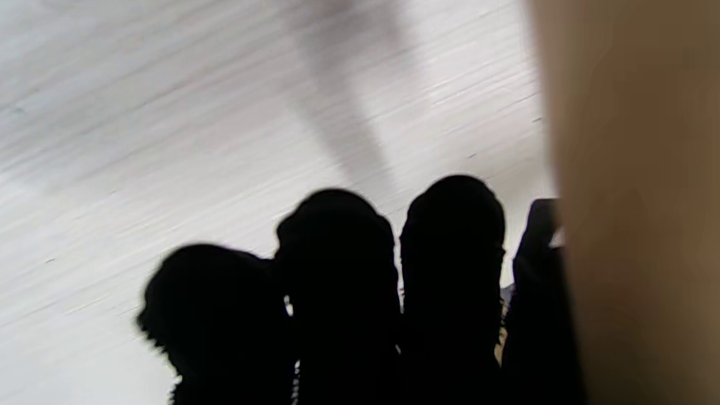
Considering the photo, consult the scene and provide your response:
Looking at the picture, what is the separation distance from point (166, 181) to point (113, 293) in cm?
9.7

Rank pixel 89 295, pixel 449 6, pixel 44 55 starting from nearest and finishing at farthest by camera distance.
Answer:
pixel 44 55 < pixel 449 6 < pixel 89 295

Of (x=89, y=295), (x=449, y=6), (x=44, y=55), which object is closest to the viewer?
(x=44, y=55)

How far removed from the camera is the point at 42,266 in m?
0.171

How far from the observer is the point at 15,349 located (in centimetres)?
22.3

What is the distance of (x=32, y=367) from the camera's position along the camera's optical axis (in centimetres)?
25.0

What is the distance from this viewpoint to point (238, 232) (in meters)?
0.211

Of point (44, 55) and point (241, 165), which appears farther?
point (241, 165)

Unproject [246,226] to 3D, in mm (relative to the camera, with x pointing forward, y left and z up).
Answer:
(209, 59, -13)

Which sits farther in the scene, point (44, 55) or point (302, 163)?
point (302, 163)

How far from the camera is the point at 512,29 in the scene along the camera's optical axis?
0.161 meters

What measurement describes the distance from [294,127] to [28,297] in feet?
0.495

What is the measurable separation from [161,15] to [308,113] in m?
0.064

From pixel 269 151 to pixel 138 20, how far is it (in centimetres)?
7.2

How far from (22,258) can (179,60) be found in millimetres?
115

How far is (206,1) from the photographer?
0.106 meters

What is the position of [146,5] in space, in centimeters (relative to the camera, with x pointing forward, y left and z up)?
(10.1, 5.3, 4.9)

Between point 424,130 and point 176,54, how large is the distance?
4.57 inches

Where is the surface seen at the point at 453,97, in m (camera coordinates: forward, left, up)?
(0.184, -0.043, 0.047)

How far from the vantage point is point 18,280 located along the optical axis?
0.565 ft

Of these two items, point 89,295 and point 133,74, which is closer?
point 133,74

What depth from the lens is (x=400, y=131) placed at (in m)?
0.191

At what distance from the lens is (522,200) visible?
288 mm
